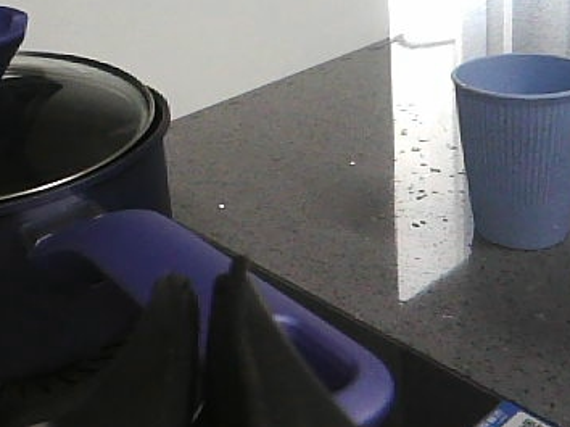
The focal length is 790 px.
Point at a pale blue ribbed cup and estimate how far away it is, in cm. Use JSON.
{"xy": [522, 103], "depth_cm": 45.1}
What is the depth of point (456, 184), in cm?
59.4
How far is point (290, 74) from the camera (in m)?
0.864
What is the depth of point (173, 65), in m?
0.758
